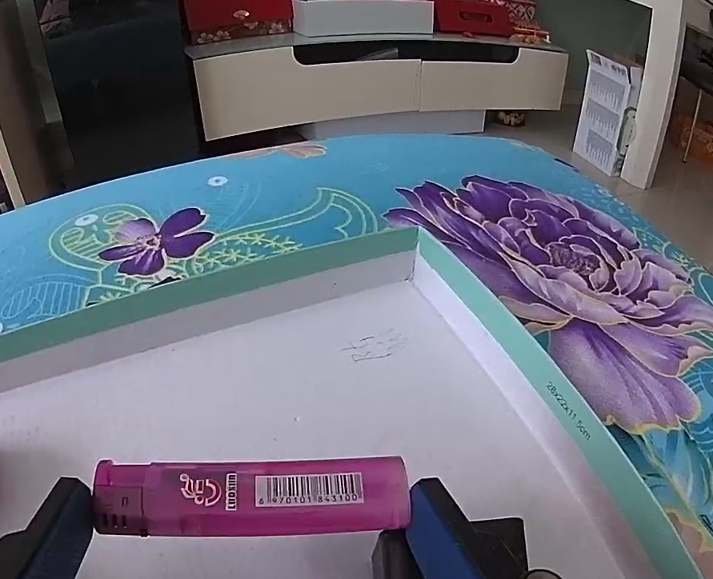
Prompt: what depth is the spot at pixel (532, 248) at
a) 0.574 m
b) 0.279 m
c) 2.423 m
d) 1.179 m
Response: b) 0.279 m

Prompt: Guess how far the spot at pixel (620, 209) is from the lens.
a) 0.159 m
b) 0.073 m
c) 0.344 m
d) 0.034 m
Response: c) 0.344 m

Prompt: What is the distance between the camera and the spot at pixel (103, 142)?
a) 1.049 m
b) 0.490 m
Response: a) 1.049 m

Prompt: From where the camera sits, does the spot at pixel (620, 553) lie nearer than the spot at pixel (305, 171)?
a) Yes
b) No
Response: a) Yes

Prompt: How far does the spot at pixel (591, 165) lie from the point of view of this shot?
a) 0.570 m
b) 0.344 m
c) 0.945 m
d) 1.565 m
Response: d) 1.565 m

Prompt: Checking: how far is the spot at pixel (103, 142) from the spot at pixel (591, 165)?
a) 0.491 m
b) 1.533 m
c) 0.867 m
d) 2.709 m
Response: b) 1.533 m

